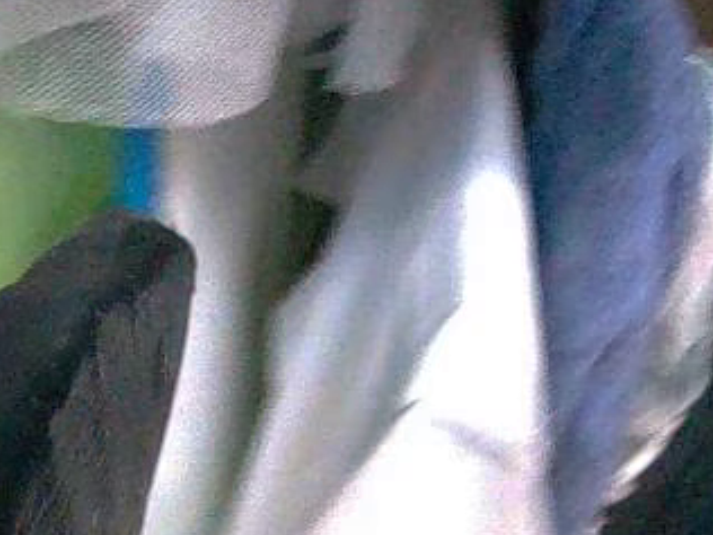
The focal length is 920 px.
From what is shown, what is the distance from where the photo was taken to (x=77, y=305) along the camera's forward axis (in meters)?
0.075

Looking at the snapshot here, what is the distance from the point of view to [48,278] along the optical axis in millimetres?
80

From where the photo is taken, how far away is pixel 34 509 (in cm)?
6.4

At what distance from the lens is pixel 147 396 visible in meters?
0.090

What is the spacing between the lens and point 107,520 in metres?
0.080

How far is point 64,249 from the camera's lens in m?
0.089
